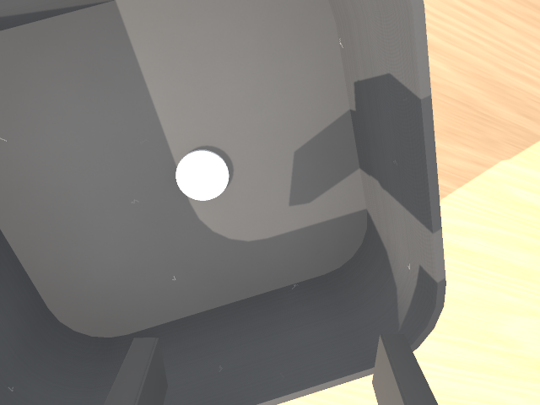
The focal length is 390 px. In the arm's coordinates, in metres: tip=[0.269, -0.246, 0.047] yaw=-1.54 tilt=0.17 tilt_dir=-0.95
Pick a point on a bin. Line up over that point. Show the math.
Bin: pixel (243, 256)
Spot straight below the gripper: (250, 266)
Error right in the image ≈ -0.003 m
Error up in the image ≈ 0.005 m
Image right, in the arm's axes = (cos(yaw), sin(yaw)) = (cos(-1.54), sin(-1.54)) = (0.031, -1.000)
Image up, in the arm's axes = (-sin(yaw), cos(yaw)) = (1.000, 0.031)
Move = error right × image right + error up × image up = -0.003 × (0.031, -1.000) + 0.005 × (1.000, 0.031) = (0.005, 0.003) m
New position = tip + move = (0.269, -0.246) + (0.005, 0.003) = (0.274, -0.243) m
Distance to move = √(0.005² + 0.003²) = 0.006 m
Lined up to begin with (within 0.02 m)? 0.006 < 0.02, so yes
